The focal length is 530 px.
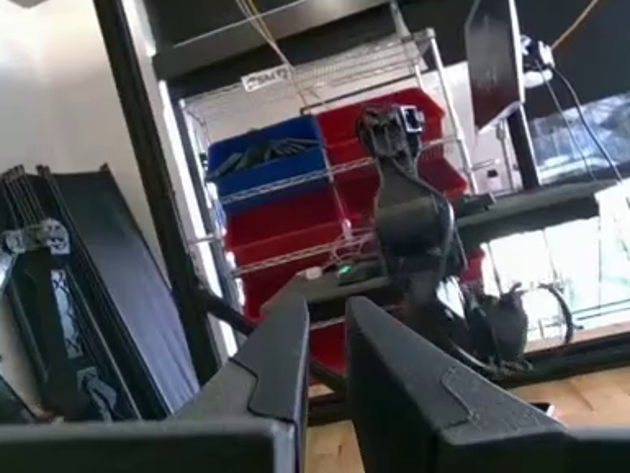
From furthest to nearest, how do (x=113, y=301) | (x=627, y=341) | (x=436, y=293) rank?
1. (x=113, y=301)
2. (x=627, y=341)
3. (x=436, y=293)

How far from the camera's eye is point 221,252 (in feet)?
8.820

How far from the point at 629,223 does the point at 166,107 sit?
3.085 meters

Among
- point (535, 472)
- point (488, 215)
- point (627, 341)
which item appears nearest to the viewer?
point (535, 472)

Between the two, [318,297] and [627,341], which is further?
[318,297]

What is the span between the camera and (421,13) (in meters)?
3.441

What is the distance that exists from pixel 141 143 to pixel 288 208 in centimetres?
177.7

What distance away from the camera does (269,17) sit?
3553mm

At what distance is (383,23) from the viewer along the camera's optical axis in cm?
346.8

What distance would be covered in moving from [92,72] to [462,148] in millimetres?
2383

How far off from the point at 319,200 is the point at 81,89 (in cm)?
196.0

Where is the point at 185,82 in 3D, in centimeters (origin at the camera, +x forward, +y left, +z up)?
(365.6, 90.7, 107.5)

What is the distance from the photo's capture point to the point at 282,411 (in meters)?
0.063

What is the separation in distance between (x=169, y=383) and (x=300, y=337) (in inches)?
131.70

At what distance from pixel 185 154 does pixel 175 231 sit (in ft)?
9.223

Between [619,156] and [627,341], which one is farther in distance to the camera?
[619,156]

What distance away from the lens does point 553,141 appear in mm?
3402

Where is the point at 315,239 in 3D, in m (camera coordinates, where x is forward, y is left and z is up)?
(2.515, 0.004, -0.015)

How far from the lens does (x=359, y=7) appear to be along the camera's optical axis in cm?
346.5

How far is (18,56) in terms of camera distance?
334.9 centimetres

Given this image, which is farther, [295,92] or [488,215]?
[295,92]

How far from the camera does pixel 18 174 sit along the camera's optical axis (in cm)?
295.4

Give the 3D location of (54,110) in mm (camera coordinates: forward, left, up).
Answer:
(3422, 1732, 838)
